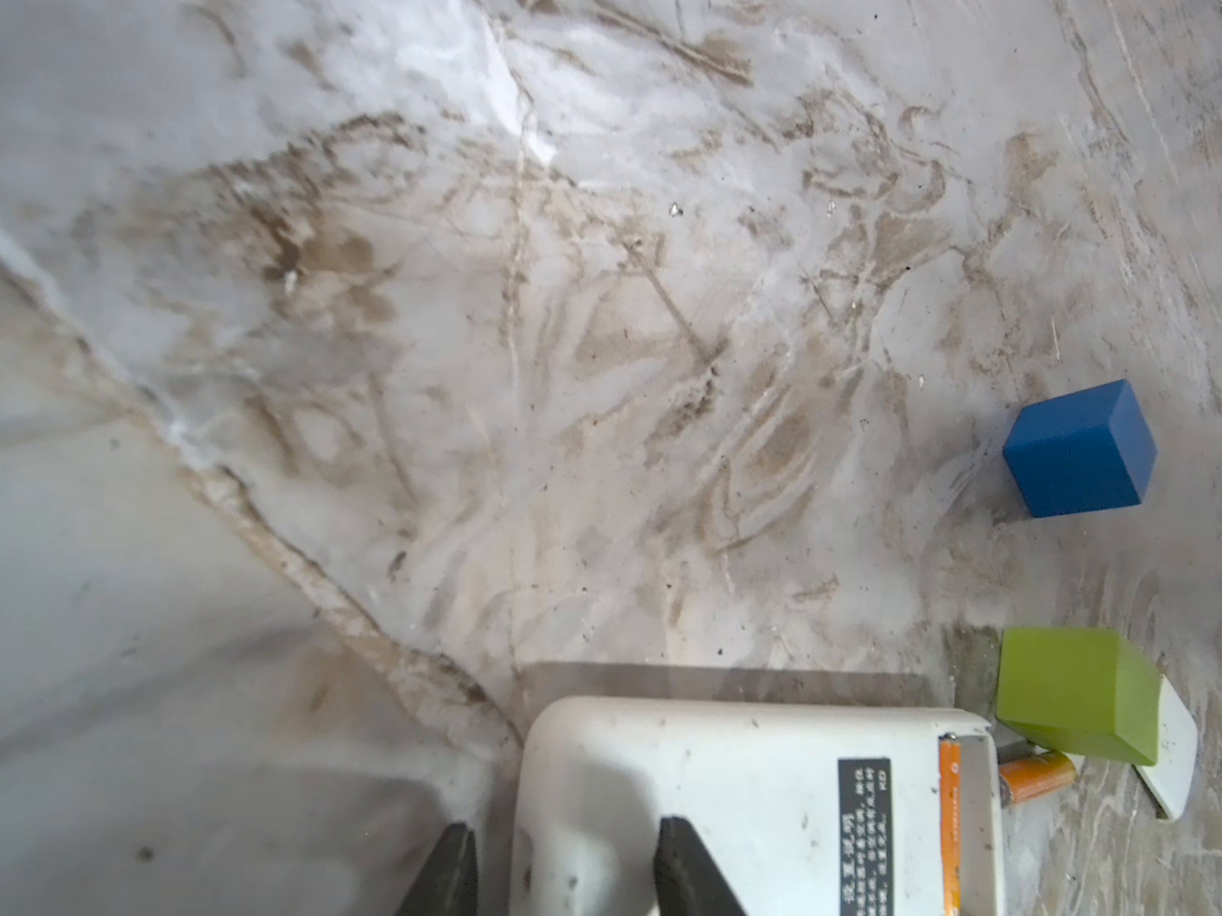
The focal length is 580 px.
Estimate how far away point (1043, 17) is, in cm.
28.0
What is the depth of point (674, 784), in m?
0.10
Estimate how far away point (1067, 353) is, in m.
0.25
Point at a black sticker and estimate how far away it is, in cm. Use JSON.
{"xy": [866, 773], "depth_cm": 12.5}
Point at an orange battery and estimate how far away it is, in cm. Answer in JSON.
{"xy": [947, 744], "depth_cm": 14.2}
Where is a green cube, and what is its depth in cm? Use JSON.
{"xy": [1079, 686], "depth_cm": 17.1}
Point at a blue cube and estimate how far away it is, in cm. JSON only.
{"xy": [1079, 449], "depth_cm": 19.3}
